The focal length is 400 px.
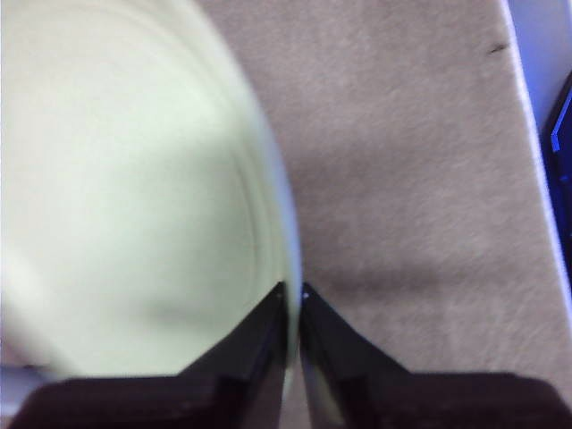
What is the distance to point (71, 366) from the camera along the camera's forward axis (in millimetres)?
193

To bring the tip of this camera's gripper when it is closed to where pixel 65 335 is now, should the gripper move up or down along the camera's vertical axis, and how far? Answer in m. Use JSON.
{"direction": "down", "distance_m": 0.030}

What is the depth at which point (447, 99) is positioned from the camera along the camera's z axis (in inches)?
9.82

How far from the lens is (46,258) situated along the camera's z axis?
0.184 m

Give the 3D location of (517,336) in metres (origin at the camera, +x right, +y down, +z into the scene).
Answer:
(0.128, 0.069, 0.231)

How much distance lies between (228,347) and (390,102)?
0.220 m

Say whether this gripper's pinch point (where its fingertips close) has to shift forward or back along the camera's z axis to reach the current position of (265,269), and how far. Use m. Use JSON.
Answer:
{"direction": "forward", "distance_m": 0.023}

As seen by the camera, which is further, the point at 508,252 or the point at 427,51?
the point at 427,51

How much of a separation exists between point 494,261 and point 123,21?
221mm

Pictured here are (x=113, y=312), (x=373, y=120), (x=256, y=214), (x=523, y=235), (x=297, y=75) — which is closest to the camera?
(x=256, y=214)

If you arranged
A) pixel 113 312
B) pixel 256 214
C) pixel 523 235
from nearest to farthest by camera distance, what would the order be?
pixel 256 214
pixel 113 312
pixel 523 235

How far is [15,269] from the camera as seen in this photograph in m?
0.190

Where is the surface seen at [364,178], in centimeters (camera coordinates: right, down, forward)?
(4.9, -2.5, 27.6)

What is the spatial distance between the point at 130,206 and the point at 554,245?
0.218m

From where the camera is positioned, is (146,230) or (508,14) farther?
(508,14)

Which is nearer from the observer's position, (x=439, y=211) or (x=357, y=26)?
(x=439, y=211)

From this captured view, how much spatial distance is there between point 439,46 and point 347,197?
0.110 m

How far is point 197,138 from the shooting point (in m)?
0.146

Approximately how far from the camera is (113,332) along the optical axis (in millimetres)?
182

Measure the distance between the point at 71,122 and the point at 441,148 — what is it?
0.658 feet

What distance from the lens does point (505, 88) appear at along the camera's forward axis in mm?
233

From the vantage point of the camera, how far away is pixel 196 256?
0.526 feet

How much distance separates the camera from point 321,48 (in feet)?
0.959

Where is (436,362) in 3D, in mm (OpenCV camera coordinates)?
(89, 92, 254)

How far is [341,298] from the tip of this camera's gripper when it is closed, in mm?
158

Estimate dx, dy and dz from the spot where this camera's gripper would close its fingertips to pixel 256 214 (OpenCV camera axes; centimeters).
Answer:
(-1.3, -2.7, 2.0)

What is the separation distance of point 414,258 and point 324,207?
71 millimetres
